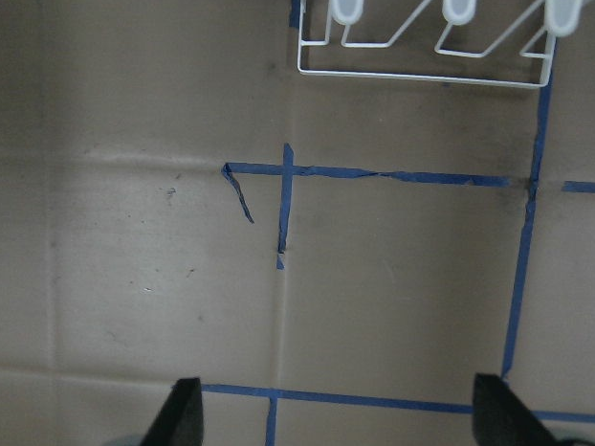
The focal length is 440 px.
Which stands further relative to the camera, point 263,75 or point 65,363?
point 65,363

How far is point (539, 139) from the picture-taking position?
16.65 inches

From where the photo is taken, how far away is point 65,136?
456 millimetres

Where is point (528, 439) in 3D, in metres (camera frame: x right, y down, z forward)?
(0.057, 0.054, 0.109)

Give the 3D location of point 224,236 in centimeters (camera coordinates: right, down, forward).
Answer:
(-7.5, 1.4, 46.0)

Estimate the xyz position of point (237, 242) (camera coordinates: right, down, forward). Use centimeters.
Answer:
(-6.2, 2.0, 46.0)

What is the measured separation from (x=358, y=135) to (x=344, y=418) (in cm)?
30.0

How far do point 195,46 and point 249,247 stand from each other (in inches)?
8.04

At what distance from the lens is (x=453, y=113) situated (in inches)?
16.75

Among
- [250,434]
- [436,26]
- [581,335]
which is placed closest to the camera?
[436,26]

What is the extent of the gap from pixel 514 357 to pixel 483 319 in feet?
0.173

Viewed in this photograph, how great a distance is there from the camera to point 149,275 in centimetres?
47.2

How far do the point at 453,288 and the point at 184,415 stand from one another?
1.239ft

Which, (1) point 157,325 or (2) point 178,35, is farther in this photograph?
(1) point 157,325

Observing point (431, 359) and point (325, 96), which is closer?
point (325, 96)

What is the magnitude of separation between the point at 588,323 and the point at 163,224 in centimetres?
44.6

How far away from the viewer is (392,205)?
0.443 meters

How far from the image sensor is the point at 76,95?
44.9 centimetres

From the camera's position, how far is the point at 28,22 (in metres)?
0.442

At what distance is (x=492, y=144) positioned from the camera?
0.427 metres

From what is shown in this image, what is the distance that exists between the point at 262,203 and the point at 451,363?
25.7 centimetres

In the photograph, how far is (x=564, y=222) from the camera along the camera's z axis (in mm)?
432

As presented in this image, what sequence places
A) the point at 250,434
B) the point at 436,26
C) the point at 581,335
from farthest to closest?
the point at 250,434, the point at 581,335, the point at 436,26
